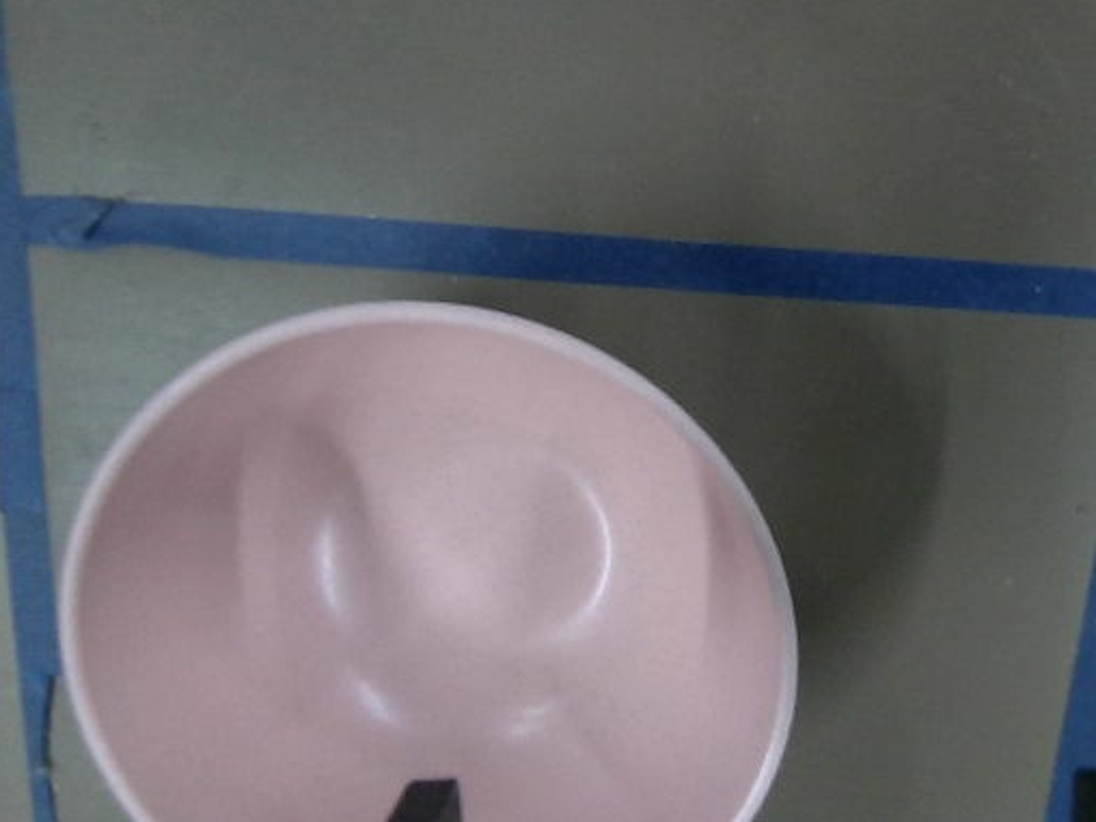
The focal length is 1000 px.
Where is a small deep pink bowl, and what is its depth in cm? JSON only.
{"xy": [402, 542], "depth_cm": 21.8}
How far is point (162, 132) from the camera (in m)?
0.199
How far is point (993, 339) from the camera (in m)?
0.208
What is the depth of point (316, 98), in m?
0.197
